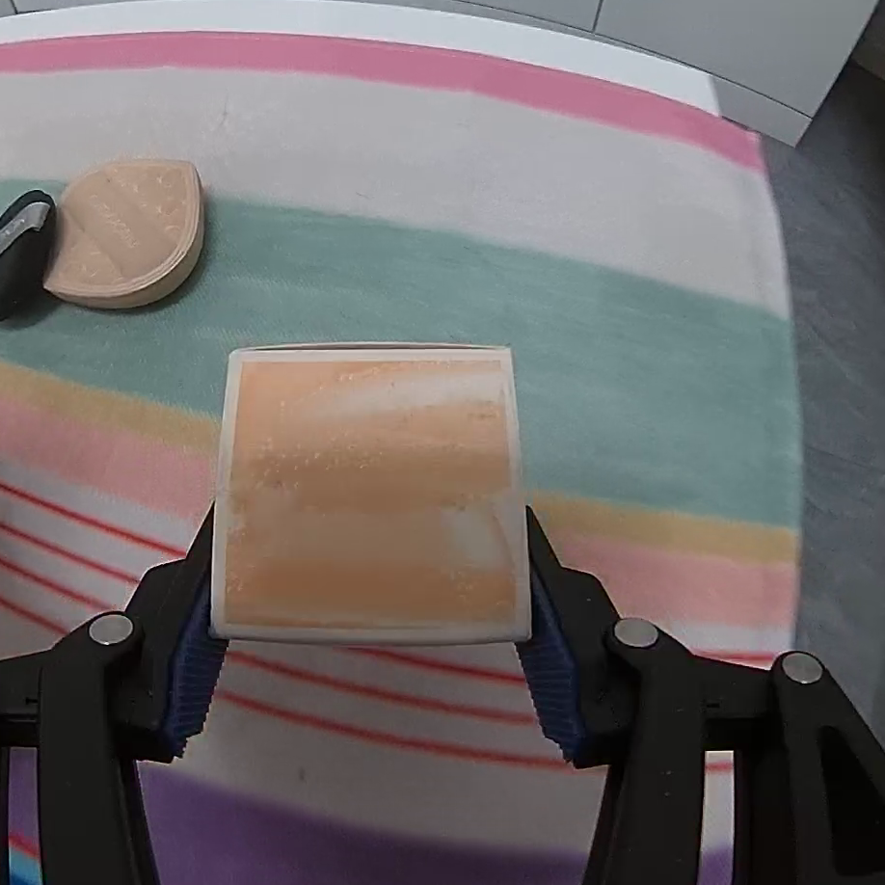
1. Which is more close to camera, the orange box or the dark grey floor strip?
The orange box
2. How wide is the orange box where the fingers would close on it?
4.9 centimeters
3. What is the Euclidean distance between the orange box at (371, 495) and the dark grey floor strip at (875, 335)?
101.1 centimeters
